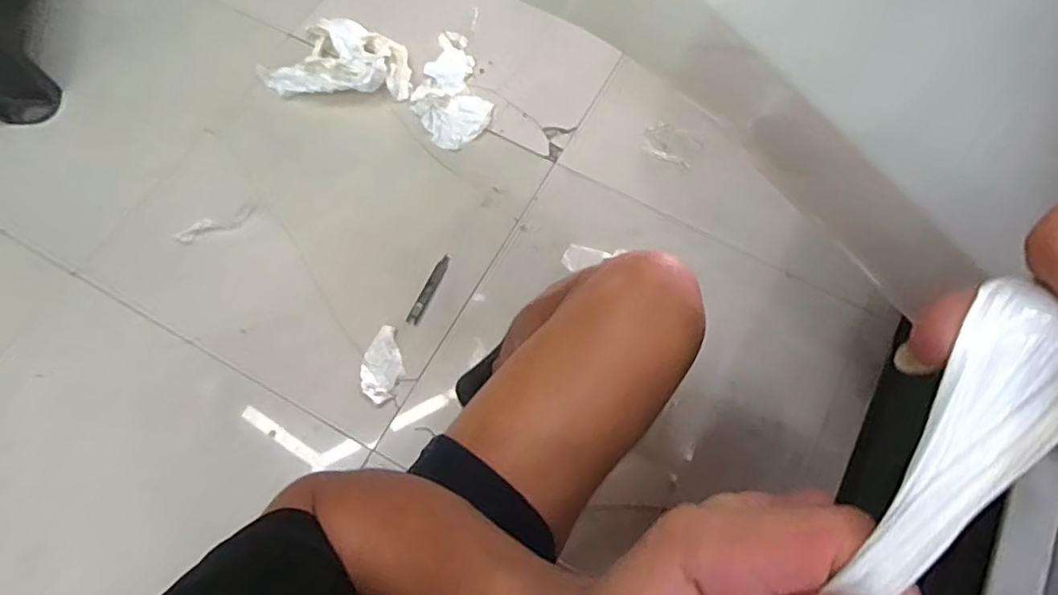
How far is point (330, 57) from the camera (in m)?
1.173
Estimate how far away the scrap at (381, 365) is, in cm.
100.2
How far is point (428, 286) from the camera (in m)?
1.056
